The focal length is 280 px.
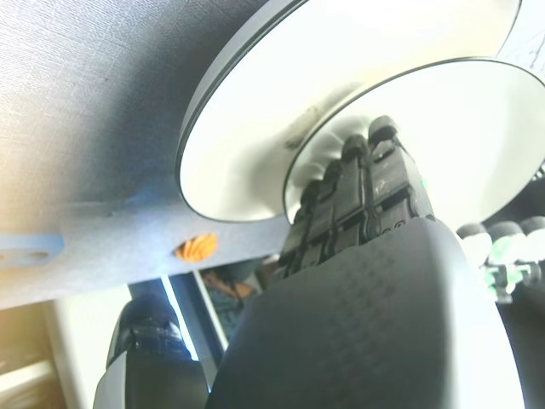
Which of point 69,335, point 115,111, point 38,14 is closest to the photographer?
point 38,14

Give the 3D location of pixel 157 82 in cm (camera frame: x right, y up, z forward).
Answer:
(-5.2, 5.2, 10.8)

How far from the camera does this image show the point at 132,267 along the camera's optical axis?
0.827 feet

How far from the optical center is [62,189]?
0.131m

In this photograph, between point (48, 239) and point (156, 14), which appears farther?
point (48, 239)

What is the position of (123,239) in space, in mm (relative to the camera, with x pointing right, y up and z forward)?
(-121, -15, 201)

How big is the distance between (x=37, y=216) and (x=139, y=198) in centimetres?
4.8

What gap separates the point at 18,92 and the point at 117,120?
32mm

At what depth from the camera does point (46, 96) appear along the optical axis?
0.091m

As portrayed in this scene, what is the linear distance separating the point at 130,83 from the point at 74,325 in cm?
45.4

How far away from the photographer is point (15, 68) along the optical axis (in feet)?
0.261

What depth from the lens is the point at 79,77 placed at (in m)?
0.092

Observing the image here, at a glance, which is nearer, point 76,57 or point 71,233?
point 76,57

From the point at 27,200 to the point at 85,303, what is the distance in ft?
1.297

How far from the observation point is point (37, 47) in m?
0.078

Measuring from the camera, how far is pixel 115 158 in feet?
0.428

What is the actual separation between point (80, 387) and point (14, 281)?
0.992 ft

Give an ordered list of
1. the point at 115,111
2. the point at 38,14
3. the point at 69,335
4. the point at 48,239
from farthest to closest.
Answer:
the point at 69,335 > the point at 48,239 > the point at 115,111 > the point at 38,14

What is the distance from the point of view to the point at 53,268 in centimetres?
18.7

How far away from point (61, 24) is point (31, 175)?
70 millimetres

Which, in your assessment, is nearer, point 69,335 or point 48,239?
point 48,239

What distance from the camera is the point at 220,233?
0.932 ft

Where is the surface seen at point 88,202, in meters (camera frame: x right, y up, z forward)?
(-0.108, 0.008, 0.148)
